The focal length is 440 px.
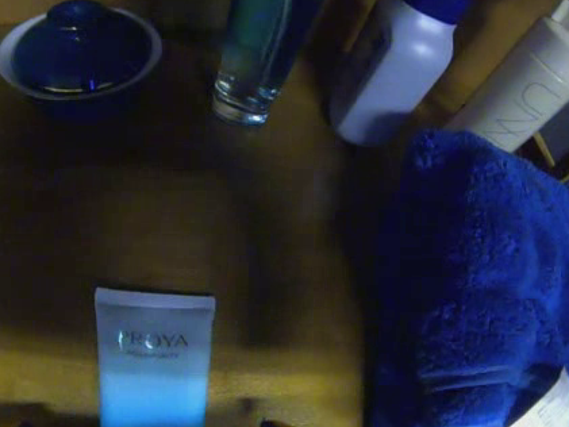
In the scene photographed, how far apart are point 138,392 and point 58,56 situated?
0.158 m

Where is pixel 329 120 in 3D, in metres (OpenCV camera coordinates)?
(0.028, -0.062, 0.256)

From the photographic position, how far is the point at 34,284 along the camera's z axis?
0.525 ft

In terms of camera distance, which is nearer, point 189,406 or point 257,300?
point 189,406

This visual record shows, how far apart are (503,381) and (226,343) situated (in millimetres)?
111

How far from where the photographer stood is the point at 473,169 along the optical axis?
156 millimetres

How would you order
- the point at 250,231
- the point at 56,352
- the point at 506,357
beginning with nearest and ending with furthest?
the point at 506,357 → the point at 56,352 → the point at 250,231

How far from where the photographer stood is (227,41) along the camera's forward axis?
0.192 meters

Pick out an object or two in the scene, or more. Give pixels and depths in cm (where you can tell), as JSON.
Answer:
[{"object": "white pump bottle", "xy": [539, 69]}, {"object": "small blue lidded bowl", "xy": [79, 56], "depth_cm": 16.2}, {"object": "folded blue towel", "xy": [499, 306], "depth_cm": 13.2}]

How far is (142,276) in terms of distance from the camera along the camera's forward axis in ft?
0.581

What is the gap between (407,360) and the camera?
16.1 cm

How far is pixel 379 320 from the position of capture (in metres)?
0.196

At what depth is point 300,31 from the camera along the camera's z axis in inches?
6.94

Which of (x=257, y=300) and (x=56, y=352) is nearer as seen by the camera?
(x=56, y=352)

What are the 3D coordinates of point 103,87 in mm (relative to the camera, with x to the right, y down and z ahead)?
(-72, -63, 168)

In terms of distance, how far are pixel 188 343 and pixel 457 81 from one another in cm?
28.4

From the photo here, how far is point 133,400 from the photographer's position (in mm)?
130

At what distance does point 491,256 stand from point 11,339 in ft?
0.605
